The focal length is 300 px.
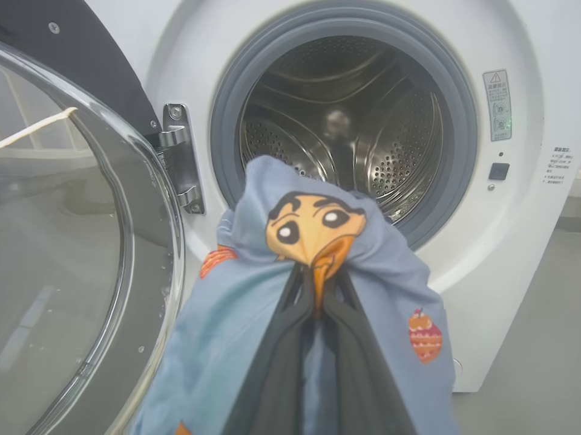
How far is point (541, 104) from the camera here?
30.5cm

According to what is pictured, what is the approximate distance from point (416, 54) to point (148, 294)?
384 millimetres

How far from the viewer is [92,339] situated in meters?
0.294

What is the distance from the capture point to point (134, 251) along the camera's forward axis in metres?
0.304

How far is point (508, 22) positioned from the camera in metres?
0.280

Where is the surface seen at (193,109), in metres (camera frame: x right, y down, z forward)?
(-0.119, -0.134, 0.379)

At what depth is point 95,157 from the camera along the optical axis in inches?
9.81

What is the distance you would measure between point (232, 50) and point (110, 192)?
0.674 ft

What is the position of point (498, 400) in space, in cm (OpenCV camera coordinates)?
(41.9, 37.4, 55.1)

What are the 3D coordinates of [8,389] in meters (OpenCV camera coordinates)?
(-0.215, 0.131, 0.238)

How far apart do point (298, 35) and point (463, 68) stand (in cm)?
19.5

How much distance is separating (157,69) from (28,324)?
28.2 centimetres

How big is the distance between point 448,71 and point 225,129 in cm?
27.8

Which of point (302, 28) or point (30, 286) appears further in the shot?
point (302, 28)

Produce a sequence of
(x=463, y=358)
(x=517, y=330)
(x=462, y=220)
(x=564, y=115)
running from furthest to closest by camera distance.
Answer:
(x=517, y=330) > (x=463, y=358) > (x=462, y=220) > (x=564, y=115)

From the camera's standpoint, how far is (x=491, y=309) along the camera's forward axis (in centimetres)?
44.3

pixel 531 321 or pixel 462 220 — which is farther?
pixel 531 321

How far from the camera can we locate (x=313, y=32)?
32.6 cm

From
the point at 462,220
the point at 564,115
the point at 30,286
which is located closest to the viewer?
the point at 30,286

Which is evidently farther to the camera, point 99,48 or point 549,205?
point 549,205

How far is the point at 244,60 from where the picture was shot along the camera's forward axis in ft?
1.131

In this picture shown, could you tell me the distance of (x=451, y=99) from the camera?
33.1 centimetres

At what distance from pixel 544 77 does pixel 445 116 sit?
0.112 m
